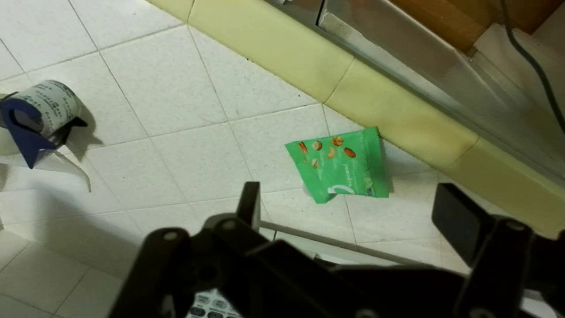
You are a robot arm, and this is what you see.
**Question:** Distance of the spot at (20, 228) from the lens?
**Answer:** ~57.1 cm

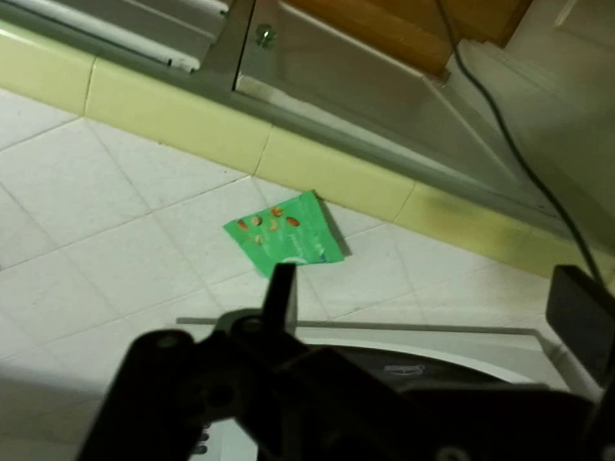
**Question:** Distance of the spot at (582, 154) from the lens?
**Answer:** ~78.2 cm

